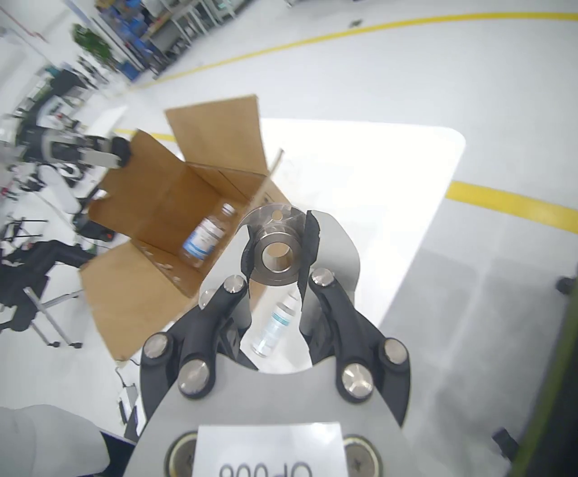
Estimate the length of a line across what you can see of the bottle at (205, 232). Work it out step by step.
True size: about 6.6 cm
Edge pixels: (197, 225), (218, 242)
Apparent size = sqrt((218 - 197)^2 + (242 - 225)^2) = 27 px
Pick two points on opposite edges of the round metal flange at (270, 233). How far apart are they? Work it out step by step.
True size: about 4.8 cm
Edge pixels: (266, 284), (273, 203)
Apparent size = sqrt((273 - 266)^2 + (284 - 203)^2) = 81 px
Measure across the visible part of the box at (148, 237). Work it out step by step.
True size: about 41.6 cm
Edge pixels: (89, 304), (258, 114)
Apparent size = sqrt((258 - 89)^2 + (304 - 114)^2) = 254 px
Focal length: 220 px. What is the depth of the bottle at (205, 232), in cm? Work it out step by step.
Depth = focal length * true size / apparent size = 220 * 6.6 / 27 = 53.8 cm
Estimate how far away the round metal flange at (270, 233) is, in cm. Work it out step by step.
Depth = focal length * true size / apparent size = 220 * 4.8 / 81 = 13.0 cm
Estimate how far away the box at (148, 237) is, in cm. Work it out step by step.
Depth = focal length * true size / apparent size = 220 * 41.6 / 254 = 36.0 cm
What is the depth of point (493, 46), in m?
1.091
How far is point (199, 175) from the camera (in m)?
0.572
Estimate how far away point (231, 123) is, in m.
0.362
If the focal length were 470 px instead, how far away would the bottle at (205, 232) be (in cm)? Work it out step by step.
Depth = focal length * true size / apparent size = 470 * 6.6 / 27 = 114.9 cm
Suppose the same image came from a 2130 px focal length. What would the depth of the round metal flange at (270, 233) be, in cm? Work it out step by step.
Depth = focal length * true size / apparent size = 2130 * 4.8 / 81 = 126.2 cm
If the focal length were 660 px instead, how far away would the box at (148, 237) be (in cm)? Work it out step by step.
Depth = focal length * true size / apparent size = 660 * 41.6 / 254 = 108.1 cm
